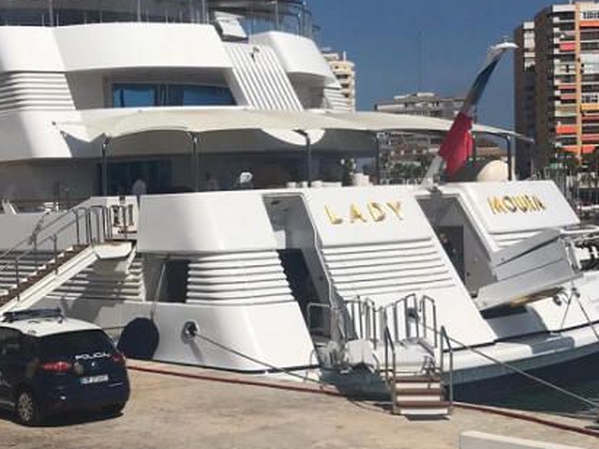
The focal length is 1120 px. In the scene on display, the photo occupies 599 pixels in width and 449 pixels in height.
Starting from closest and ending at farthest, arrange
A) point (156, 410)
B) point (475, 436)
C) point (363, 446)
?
1. point (475, 436)
2. point (363, 446)
3. point (156, 410)

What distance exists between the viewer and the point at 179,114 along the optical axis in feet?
68.7

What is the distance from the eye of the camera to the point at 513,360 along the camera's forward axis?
19.2 meters

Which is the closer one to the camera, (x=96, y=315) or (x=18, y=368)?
(x=18, y=368)

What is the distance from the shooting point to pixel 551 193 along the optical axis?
22698mm

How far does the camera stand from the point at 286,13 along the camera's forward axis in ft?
83.2

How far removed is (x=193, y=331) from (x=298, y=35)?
9.44m

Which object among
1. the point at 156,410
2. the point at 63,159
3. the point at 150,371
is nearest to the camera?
the point at 156,410

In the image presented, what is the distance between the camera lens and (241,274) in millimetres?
18181

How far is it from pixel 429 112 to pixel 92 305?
46.9 feet

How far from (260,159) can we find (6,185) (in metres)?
5.39

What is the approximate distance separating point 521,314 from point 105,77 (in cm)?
941

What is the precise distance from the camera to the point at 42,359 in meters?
13.9

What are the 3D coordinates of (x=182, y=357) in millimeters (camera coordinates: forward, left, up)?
(18513, 1943, -2224)

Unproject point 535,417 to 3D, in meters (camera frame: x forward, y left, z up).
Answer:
(13.91, -2.86, -2.36)

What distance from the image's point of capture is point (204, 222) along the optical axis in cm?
1824

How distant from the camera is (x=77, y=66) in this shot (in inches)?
881

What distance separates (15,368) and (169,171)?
950cm

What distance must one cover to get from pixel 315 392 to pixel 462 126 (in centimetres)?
683

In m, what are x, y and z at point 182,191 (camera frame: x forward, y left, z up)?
(23.19, 2.42, 0.68)

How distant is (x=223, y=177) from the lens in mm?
23617

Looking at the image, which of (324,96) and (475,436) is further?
(324,96)

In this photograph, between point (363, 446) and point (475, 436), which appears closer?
point (475, 436)
